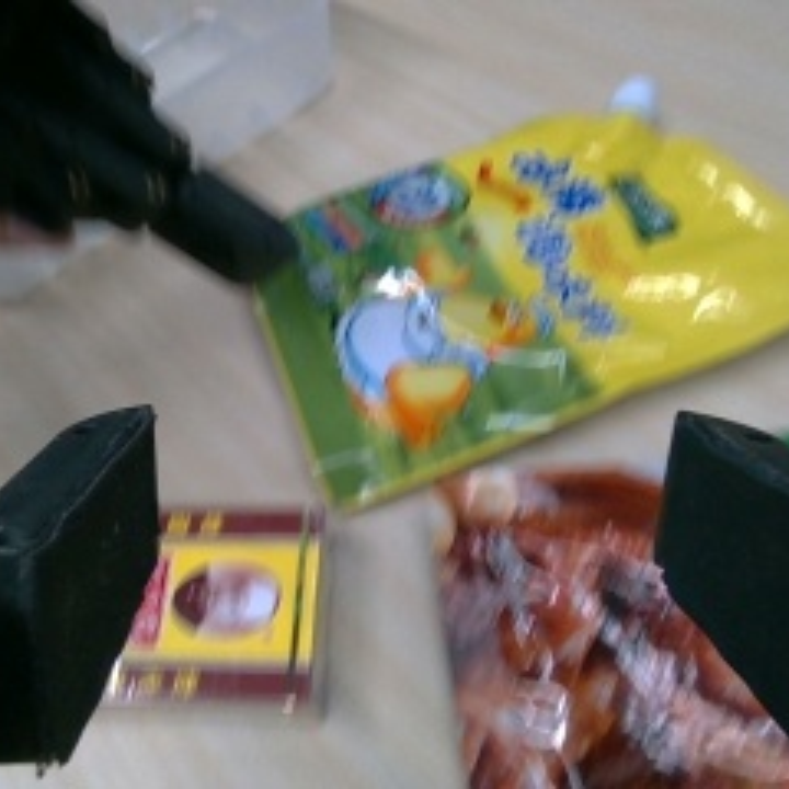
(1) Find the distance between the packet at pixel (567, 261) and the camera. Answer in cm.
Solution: The estimated depth of the packet at pixel (567, 261) from the camera is 27.3 centimeters.
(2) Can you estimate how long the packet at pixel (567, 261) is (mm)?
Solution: Physically, the packet at pixel (567, 261) is about 202 millimeters in length.
